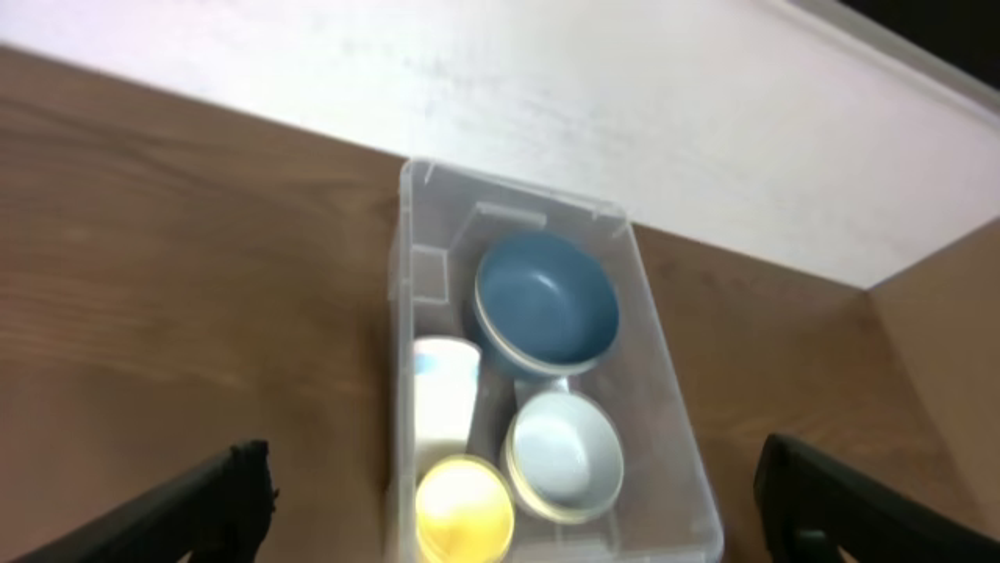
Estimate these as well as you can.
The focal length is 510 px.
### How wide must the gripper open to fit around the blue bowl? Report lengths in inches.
The estimated width of the blue bowl is 6.4 inches.

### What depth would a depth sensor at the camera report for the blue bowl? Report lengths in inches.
The distance between the lens and the blue bowl is 23.8 inches.

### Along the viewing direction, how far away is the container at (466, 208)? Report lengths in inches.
From the viewpoint of this photo, the container at (466, 208) is 22.7 inches away.

